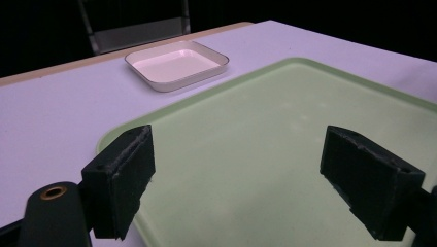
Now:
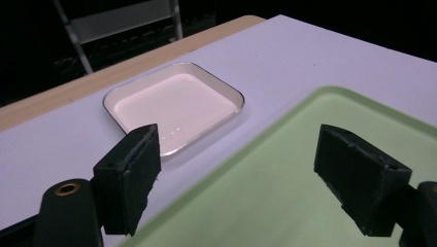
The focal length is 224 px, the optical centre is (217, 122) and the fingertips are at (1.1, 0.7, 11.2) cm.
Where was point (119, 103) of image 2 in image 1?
[136, 62]
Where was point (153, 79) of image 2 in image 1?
[162, 50]
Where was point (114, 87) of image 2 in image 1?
[133, 52]
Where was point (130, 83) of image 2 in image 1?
[146, 50]
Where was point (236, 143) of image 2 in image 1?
[217, 84]
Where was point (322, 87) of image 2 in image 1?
[289, 58]
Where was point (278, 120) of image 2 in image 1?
[251, 71]
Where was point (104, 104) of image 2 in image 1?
[126, 59]
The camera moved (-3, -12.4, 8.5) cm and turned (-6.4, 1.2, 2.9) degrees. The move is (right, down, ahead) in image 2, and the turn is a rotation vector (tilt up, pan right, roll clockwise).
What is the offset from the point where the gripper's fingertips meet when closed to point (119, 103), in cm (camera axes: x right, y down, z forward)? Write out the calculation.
Match in image 1: (136, 62)
Lens distortion: small
Without the rotation = (136, 62) rotated by (6.4, -1.2, -2.9) degrees = (124, 38)
Disparity in y = 38 − 103 = -65 px
Pixels from centre = 38 − 122 = -84 px
Depth = (focal length × move down − pixels from centre × move ahead) / disparity = (224 × (-12.4) − (-84) × 8.5) / (-65) = (-2777.6 − (-714)) / (-65) = -2063.6 / (-65) = 31.7 cm
Right of the camera ≈ -14.1 cm
Down from the camera ≈ -2.8 cm
Offset = (right, down, depth) − fingertips = (-14.1, -2.8, 31.7) − (1.1, 0.7, 11.2) = (-15.2, -3.5, 20.5) cm
Between the fingers? no
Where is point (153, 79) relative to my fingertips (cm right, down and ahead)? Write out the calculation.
Match in image 1: (162, 50)
Lens distortion: small
Without the rotation = (162, 50) rotated by (6.4, -1.2, -2.9) degrees = (150, 24)
Disparity in y = 24 − 79 = -55 px
Pixels from centre = 24 − 122 = -98 px
Depth = (focal length × move down − pixels from centre × move ahead) / disparity = (224 × (-12.4) − (-98) × 8.5) / (-55) = (-2777.6 − (-833)) / (-55) = -1944.6 / (-55) = 35.4 cm
Right of the camera = (x − centre x) × depth / focal length = (153 − 217) × 35.4 / 224 = -10.1 cm
Down from the camera = (y − centre y) × depth / focal length = (79 − 122) × 35.4 / 224 = -6.8 cm
Offset = (right, down, depth) − fingertips = (-10.1, -6.8, 35.4) − (1.1, 0.7, 11.2) = (-11.2, -7.5, 24.2) cm
Between the fingers? no
